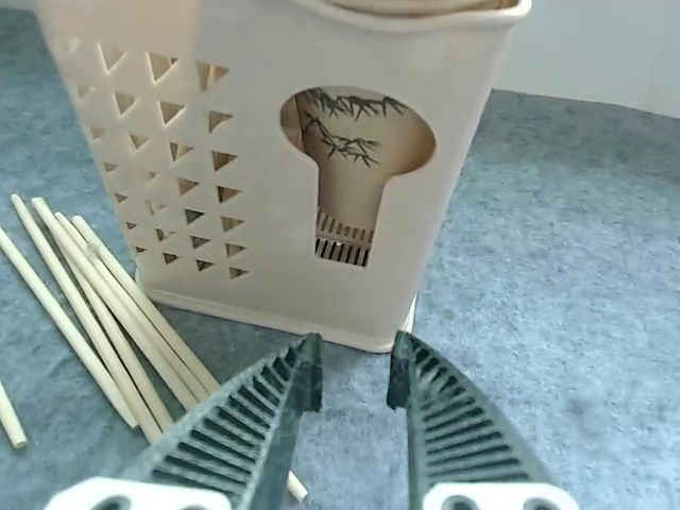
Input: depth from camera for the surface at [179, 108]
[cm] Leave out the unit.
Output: 16.3
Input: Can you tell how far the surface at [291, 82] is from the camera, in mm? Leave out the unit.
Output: 140
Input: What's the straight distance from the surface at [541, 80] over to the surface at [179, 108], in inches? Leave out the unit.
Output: 14.1
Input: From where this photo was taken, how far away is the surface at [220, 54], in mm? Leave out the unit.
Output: 140
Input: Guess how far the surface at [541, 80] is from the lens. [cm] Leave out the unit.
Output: 42.2
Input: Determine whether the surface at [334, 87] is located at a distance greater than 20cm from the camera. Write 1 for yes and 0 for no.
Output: 0
